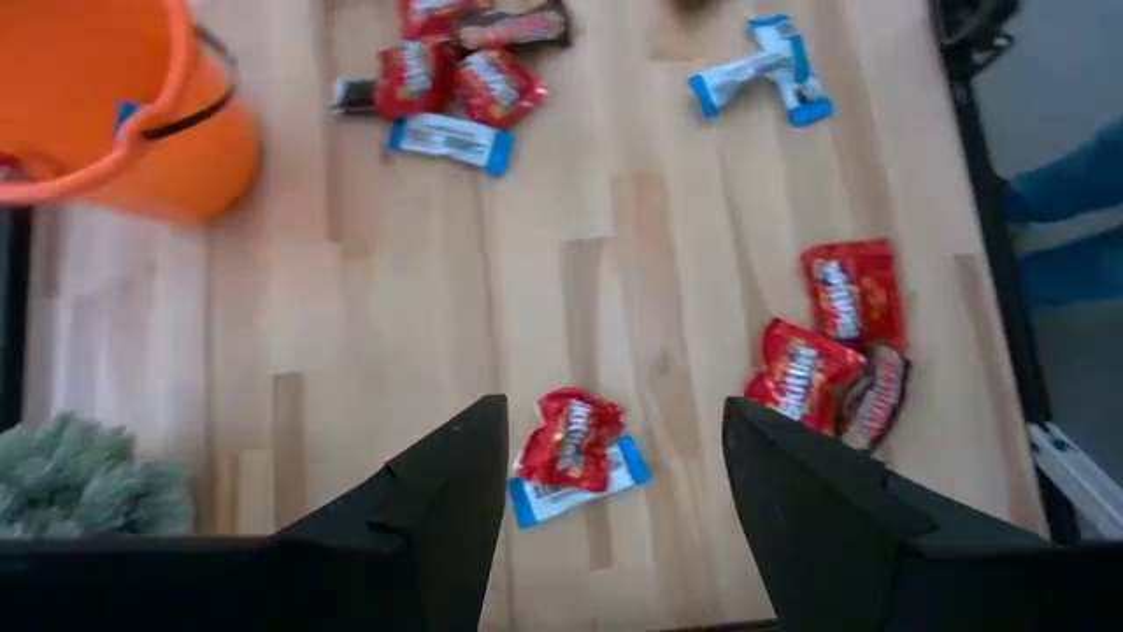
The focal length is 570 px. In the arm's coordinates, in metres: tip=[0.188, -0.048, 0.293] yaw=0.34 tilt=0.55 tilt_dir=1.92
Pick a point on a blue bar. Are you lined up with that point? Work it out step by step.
Blue bar: at (558, 501)
Spot straight below the gripper: (585, 433)
Gap right in the image ≈ -0.018 m
Gap up in the image ≈ -0.046 m
Image right, in the arm's axes = (cos(yaw), sin(yaw)) = (cos(0.34), sin(0.34)) = (0.943, 0.333)
Image up, in the arm's axes = (-sin(yaw), cos(yaw)) = (-0.333, 0.943)
Move = gap right · image right + gap up · image up = -0.018 · (0.943, 0.333) + (-0.046) · (-0.333, 0.943) = (-0.002, -0.049) m
Target = tip + move = (0.188, -0.048) + (-0.002, -0.049) = (0.186, -0.097) m
Distance to move = √((-0.002)² + (-0.049)²) = 0.049 m
Lined up (within 0.02 m)? 0.049 ≥ 0.02, so no
